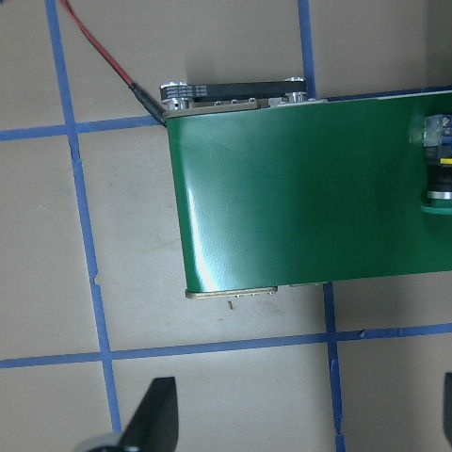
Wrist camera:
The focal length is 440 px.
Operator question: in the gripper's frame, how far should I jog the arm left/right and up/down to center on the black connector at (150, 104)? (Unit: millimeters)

132 mm left; 146 mm up.

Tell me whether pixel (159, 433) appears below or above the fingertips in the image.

Below.

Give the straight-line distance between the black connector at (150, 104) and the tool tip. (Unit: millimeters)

340 mm.

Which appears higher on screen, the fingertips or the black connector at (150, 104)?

The black connector at (150, 104).

